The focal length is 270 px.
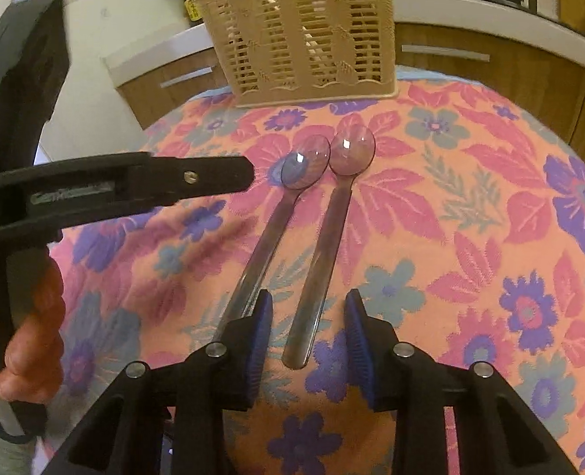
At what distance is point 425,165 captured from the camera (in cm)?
17.2

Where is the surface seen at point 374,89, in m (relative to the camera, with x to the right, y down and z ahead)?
(0.080, -0.150, 0.234)

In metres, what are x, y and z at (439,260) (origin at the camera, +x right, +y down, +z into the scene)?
(0.078, 0.013, 0.129)

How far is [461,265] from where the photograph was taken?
0.406ft

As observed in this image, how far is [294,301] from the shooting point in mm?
136

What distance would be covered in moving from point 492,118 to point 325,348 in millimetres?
256

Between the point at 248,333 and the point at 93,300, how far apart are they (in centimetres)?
16.6

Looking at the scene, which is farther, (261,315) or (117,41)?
(117,41)

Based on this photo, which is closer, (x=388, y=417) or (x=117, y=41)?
(x=388, y=417)

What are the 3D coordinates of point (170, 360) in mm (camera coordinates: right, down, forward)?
(-69, 69, 130)

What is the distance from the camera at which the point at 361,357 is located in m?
0.079

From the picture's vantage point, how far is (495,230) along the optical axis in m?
0.128

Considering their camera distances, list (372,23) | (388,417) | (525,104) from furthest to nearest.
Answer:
(525,104) → (372,23) → (388,417)

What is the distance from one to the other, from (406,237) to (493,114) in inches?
7.54

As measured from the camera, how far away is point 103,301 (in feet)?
0.544

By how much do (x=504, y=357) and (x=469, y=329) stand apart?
25 millimetres

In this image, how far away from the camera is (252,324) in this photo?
0.308ft

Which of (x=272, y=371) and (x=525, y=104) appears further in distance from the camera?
(x=525, y=104)

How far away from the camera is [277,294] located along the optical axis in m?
0.140

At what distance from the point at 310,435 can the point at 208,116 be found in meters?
0.329

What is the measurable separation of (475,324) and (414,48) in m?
0.400

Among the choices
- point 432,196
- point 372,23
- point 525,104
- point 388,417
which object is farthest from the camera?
point 525,104

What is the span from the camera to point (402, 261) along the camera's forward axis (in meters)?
0.134
